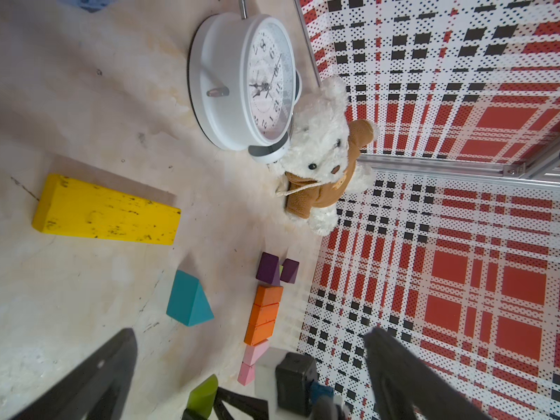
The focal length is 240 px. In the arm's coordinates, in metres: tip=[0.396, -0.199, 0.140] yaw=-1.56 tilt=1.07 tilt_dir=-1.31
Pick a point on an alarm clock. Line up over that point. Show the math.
Alarm clock: pixel (243, 92)
Spot straight below the gripper: (85, 266)
Error right in the picture ≈ 0.101 m
Error up in the picture ≈ 0.109 m
Picture right, in the arm's axes = (cos(yaw), sin(yaw)) = (cos(-1.56), sin(-1.56)) = (0.011, -1.000)
Picture up, in the arm's axes = (-sin(yaw), cos(yaw)) = (1.000, 0.011)
Move = error right * picture right + error up * picture up = 0.101 * (0.011, -1.000) + 0.109 * (1.000, 0.011) = (0.110, -0.100) m
New position = tip + move = (0.396, -0.199) + (0.110, -0.100) = (0.506, -0.299) m
Length of the move = sqrt(0.110^2 + (-0.100)^2) = 0.149 m
Lined up before the move (within 0.02 m)? 0.149 >= 0.02, so no
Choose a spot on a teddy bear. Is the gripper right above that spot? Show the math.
Teddy bear: pixel (320, 167)
Spot straight below the gripper: (85, 266)
Error right in the picture ≈ 0.268 m
Error up in the picture ≈ 0.043 m
Picture right, in the arm's axes = (cos(yaw), sin(yaw)) = (cos(-1.56), sin(-1.56)) = (0.011, -1.000)
Picture up, in the arm's axes = (-sin(yaw), cos(yaw)) = (1.000, 0.011)
Move = error right * picture right + error up * picture up = 0.268 * (0.011, -1.000) + 0.043 * (1.000, 0.011) = (0.046, -0.268) m
New position = tip + move = (0.396, -0.199) + (0.046, -0.268) = (0.442, -0.467) m
Length of the move = sqrt(0.046^2 + (-0.268)^2) = 0.272 m
Lined up (within 0.02 m)? 0.272 >= 0.02, so no
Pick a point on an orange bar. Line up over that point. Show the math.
Orange bar: pixel (264, 314)
Spot straight below the gripper: (85, 266)
Error right in the picture ≈ 0.240 m
Error up in the picture ≈ -0.187 m
Picture right, in the arm's axes = (cos(yaw), sin(yaw)) = (cos(-1.56), sin(-1.56)) = (0.011, -1.000)
Picture up, in the arm's axes = (-sin(yaw), cos(yaw)) = (1.000, 0.011)
Move = error right * picture right + error up * picture up = 0.240 * (0.011, -1.000) + (-0.187) * (1.000, 0.011) = (-0.184, -0.242) m
New position = tip + move = (0.396, -0.199) + (-0.184, -0.242) = (0.212, -0.441) m
Length of the move = sqrt((-0.184)^2 + (-0.242)^2) = 0.304 m
Lined up before the move (within 0.02 m)? 0.304 >= 0.02, so no
